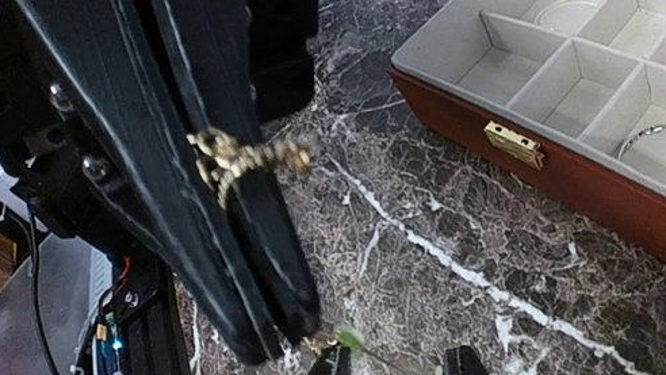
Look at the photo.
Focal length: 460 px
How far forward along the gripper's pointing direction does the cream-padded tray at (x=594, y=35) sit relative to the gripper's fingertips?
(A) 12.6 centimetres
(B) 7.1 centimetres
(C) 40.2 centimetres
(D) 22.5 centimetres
D
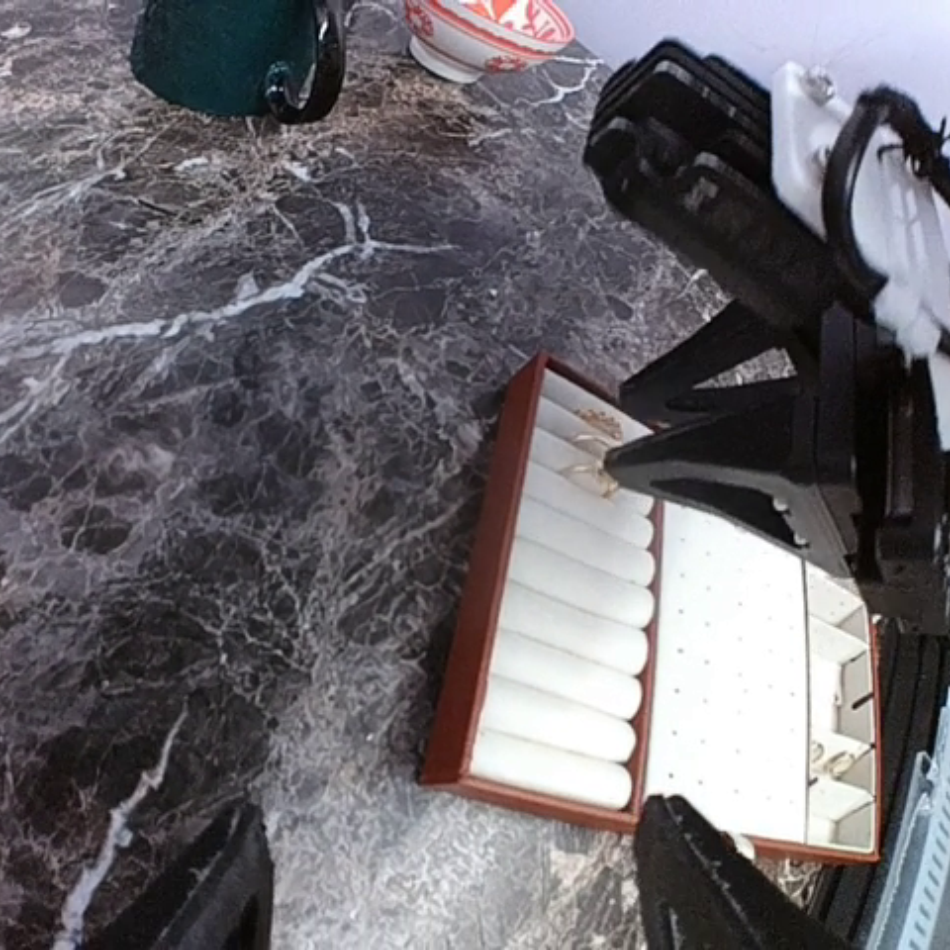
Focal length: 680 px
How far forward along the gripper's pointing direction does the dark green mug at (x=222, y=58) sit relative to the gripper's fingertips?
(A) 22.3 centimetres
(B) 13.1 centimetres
A
